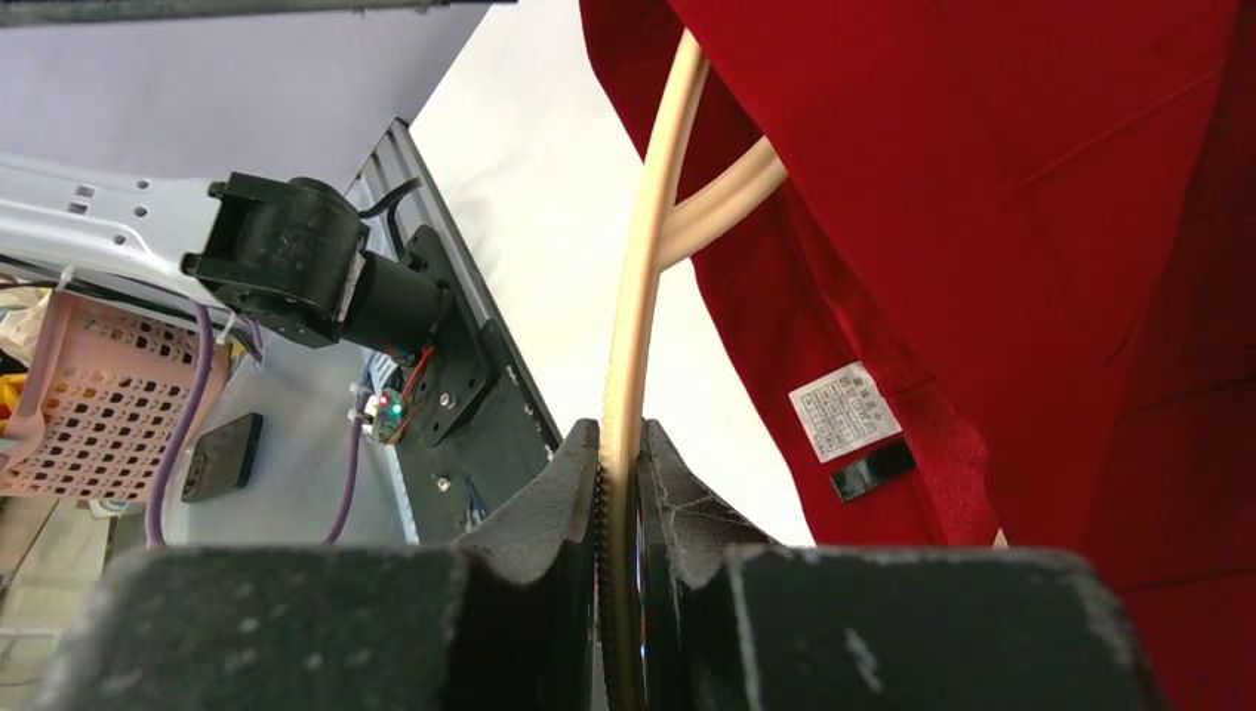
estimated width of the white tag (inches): 1.2
